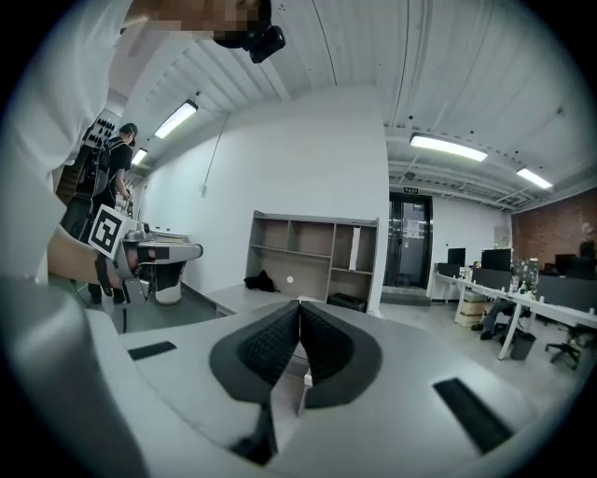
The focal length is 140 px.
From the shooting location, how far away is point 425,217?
3.03 metres

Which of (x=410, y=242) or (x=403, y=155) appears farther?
(x=410, y=242)

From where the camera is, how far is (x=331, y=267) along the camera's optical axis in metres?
0.84

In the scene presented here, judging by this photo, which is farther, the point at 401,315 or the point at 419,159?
the point at 401,315

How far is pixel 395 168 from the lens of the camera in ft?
7.63

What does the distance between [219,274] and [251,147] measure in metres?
1.40

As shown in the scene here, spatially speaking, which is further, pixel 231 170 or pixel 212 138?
pixel 212 138

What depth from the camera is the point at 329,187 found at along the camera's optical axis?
102.5cm

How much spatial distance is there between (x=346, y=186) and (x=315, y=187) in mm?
235

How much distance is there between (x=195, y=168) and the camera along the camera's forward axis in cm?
168.4

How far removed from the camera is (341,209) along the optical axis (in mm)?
981

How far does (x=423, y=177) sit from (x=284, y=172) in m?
3.48

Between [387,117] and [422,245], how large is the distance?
10.439ft

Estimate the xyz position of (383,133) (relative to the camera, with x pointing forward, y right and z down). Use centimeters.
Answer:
(92.6, 69.2, -83.8)

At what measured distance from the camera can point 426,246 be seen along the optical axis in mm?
2978

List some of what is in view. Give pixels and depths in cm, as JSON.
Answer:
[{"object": "desk", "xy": [243, 296], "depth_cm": 85.7}]

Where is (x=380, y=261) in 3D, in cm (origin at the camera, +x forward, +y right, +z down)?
(86.2, 53.1, 18.4)

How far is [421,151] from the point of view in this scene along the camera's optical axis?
1.64 metres
